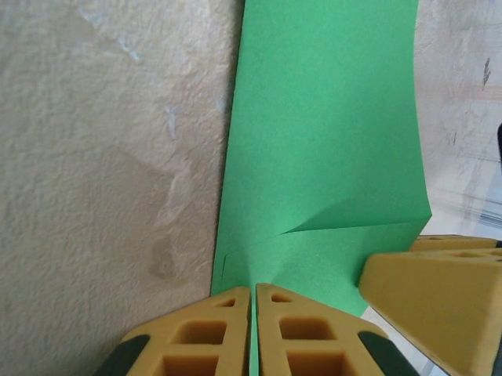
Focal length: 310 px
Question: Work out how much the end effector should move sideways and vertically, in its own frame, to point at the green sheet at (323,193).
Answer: 25 mm right and 24 mm up

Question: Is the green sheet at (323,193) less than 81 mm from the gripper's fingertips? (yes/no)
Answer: yes

